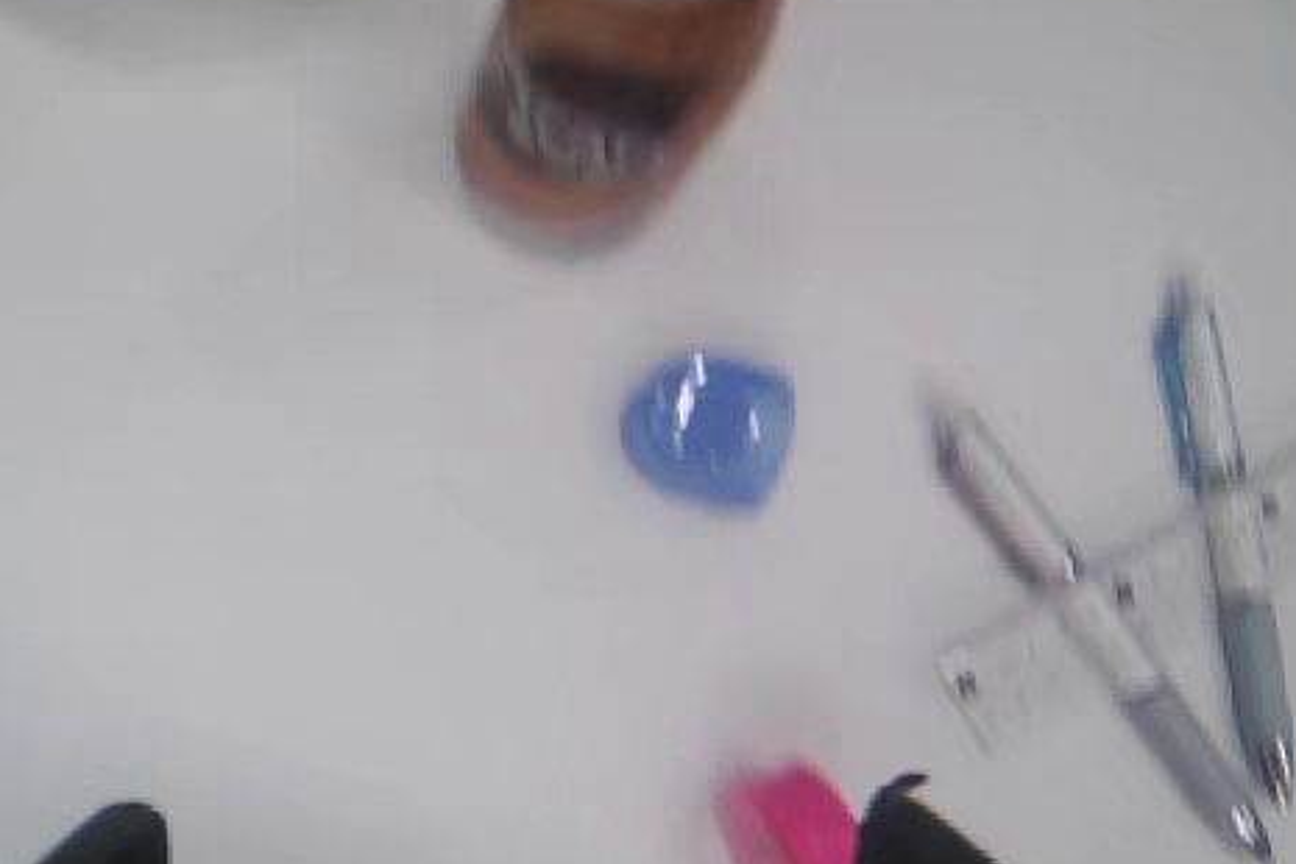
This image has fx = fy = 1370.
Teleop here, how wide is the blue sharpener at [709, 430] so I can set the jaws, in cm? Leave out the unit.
4.1

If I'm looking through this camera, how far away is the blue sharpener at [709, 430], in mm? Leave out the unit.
325

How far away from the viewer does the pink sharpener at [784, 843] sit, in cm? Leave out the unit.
29.0

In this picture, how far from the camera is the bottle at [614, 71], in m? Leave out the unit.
0.265

